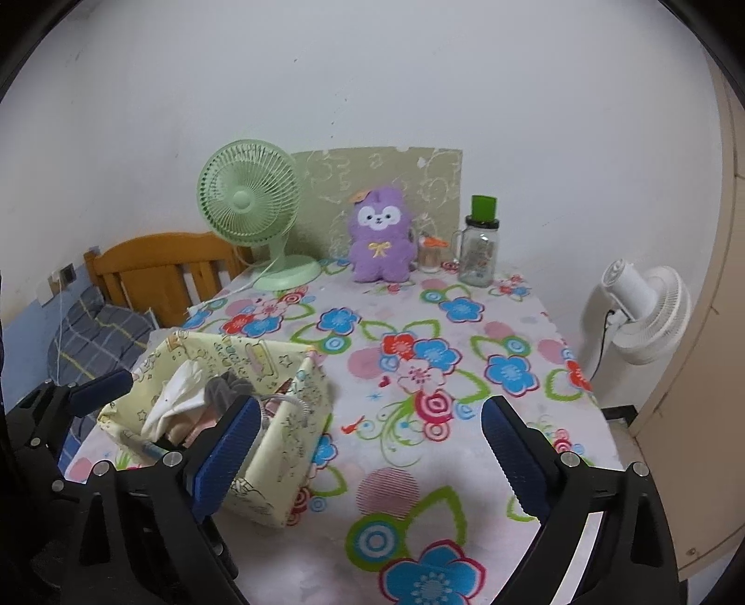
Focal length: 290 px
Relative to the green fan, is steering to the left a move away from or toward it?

Toward.

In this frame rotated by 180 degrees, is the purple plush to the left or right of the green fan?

Left.

